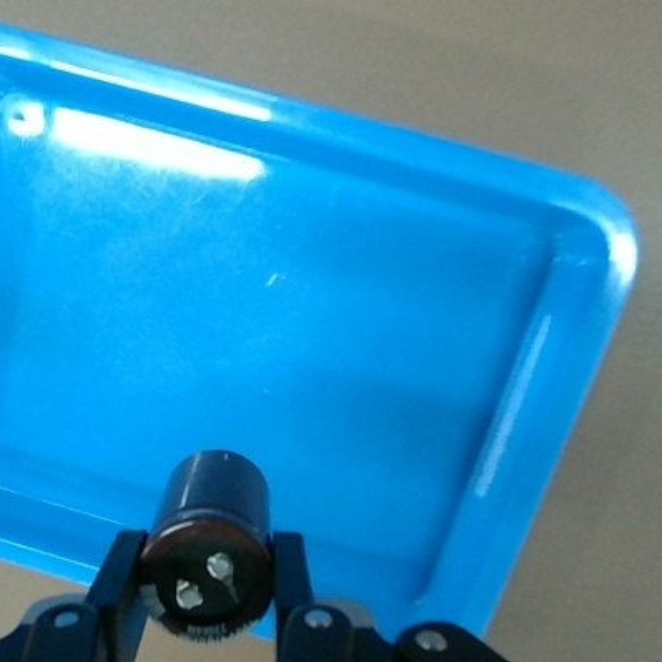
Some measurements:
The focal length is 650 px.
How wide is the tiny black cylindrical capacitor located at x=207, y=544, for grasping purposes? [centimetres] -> 2.8 cm
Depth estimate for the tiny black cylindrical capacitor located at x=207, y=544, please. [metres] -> 0.145 m
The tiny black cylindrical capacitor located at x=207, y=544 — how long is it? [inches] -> 2.0 in
